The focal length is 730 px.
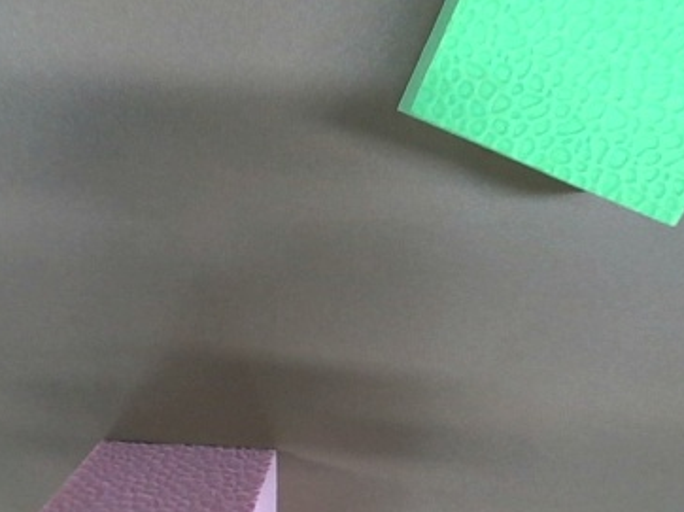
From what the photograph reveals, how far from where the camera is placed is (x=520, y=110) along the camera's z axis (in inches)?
5.98

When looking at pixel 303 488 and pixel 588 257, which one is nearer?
pixel 588 257

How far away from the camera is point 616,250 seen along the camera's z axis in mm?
214

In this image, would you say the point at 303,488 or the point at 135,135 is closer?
the point at 135,135

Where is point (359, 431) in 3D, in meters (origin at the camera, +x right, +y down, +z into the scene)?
(0.005, 0.056, 0.230)

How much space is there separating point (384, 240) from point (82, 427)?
118mm

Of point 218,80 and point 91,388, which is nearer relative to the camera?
point 218,80

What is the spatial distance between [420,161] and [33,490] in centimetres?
17.0

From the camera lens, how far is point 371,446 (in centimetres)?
23.1

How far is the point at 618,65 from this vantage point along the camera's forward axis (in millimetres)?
149

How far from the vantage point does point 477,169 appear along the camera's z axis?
0.694ft

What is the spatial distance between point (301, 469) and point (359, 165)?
0.099 metres

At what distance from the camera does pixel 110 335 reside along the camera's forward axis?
0.751ft

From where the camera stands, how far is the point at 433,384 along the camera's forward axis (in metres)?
0.225

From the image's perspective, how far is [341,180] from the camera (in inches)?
8.44

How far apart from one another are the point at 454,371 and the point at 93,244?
11.8 centimetres

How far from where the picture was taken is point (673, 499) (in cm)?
22.8

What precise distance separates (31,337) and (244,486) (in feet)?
0.281

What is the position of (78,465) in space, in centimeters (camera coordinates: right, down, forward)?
(-8.9, 7.1, 24.0)

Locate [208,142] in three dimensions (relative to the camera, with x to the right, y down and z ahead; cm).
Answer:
(-3.9, -3.3, 21.4)

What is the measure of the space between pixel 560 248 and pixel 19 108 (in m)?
0.165
